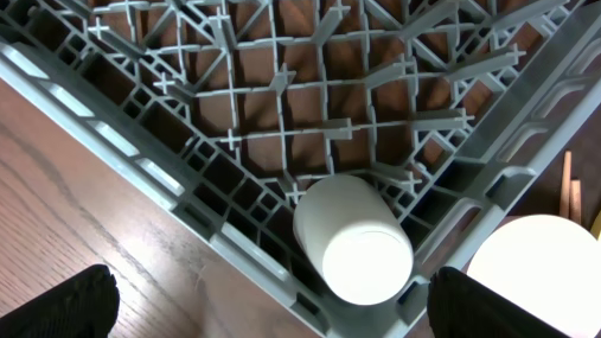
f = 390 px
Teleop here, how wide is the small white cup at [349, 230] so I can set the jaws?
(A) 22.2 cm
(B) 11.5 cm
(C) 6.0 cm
C
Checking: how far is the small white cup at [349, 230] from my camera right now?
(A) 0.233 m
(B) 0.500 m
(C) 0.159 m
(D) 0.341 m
A
